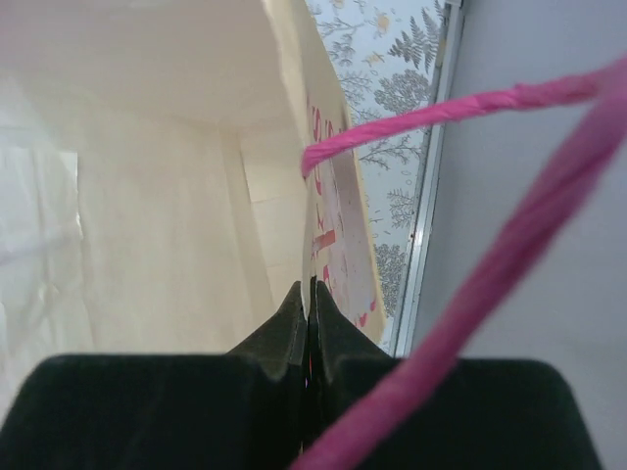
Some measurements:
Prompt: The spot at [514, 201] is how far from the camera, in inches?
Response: 13.1 inches

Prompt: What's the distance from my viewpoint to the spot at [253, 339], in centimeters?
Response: 8.8 centimeters

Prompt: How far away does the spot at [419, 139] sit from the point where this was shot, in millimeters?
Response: 450 millimeters

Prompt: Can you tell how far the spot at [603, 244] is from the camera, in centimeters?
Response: 24.3 centimeters

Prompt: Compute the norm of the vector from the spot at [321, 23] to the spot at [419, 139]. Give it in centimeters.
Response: 17.2 centimeters

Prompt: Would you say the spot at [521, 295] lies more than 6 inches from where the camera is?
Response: yes

